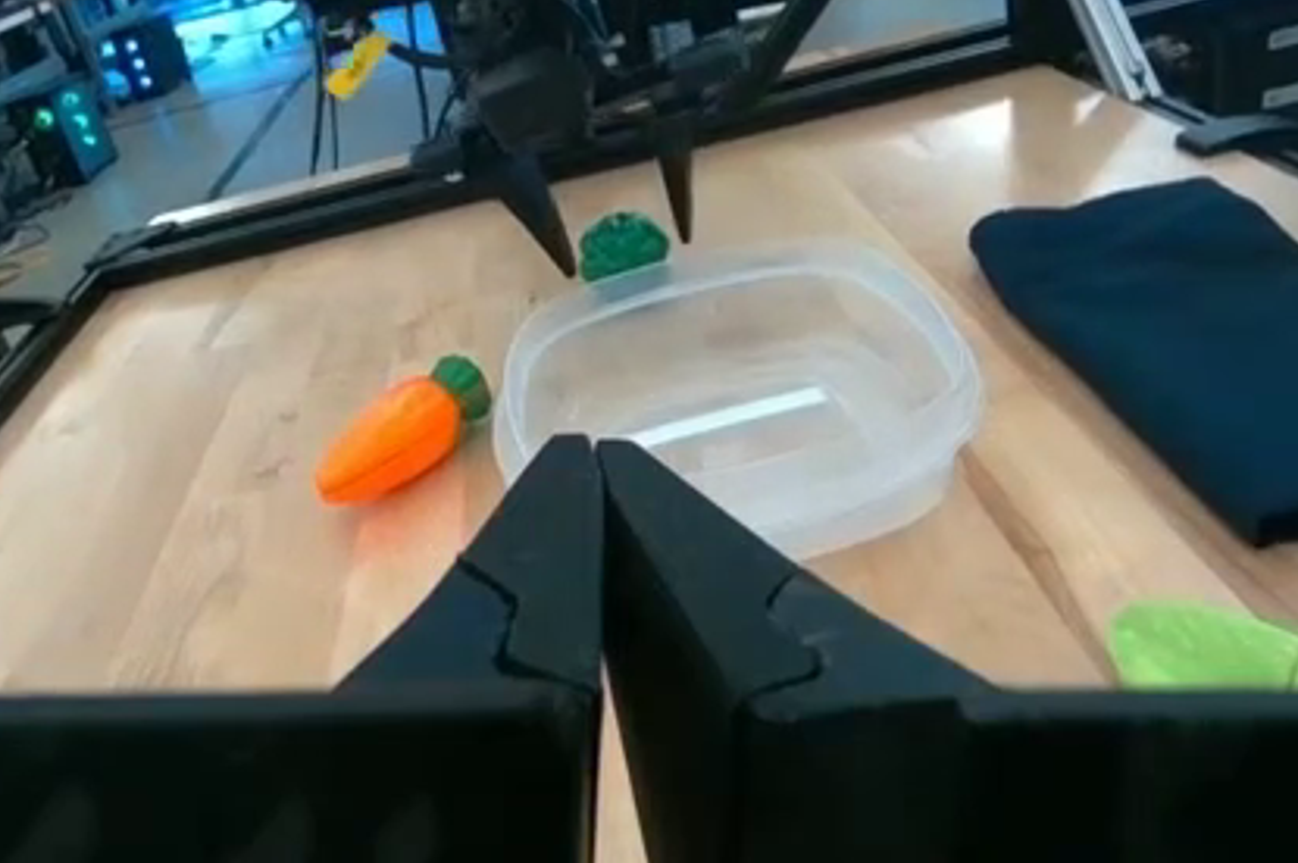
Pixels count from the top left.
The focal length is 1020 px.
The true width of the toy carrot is 3.9 centimetres.
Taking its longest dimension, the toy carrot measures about 8.9 centimetres.
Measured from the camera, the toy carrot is 44.5 centimetres away.
